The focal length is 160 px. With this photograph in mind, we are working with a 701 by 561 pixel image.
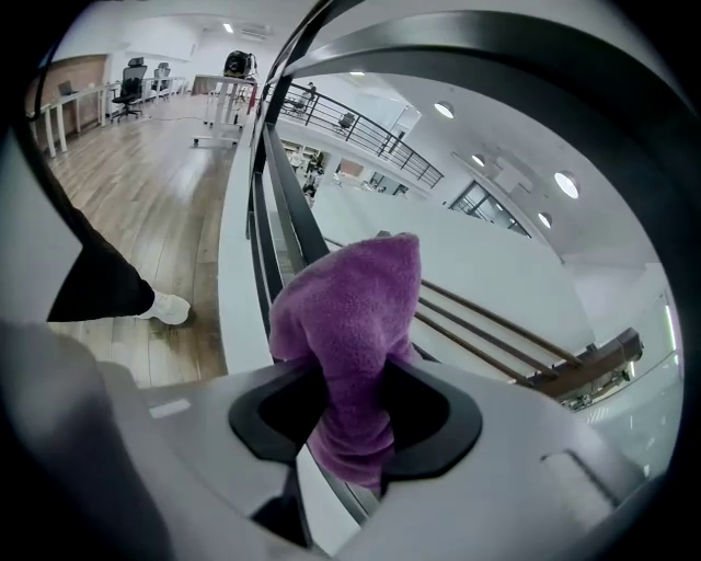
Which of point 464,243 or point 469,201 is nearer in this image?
point 464,243

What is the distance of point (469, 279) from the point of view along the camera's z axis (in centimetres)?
120.1

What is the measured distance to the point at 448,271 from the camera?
134.2 centimetres

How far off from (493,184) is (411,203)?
208.36 inches

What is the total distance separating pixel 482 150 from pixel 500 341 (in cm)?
672.0

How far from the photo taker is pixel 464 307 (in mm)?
1217

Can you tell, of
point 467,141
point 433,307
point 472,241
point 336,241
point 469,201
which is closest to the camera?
point 472,241

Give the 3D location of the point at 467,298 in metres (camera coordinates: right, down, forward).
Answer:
(0.951, 0.201, 1.209)

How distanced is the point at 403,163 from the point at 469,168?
260.0cm

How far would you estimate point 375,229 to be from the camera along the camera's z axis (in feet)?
6.633

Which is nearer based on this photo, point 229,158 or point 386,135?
point 229,158

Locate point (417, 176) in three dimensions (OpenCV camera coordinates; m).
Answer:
(2.561, -3.837, 5.719)

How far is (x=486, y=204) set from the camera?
510.6 cm

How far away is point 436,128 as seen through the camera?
404.2 cm

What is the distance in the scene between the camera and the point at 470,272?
119.6cm

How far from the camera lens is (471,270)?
1190mm

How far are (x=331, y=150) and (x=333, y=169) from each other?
1.891 ft
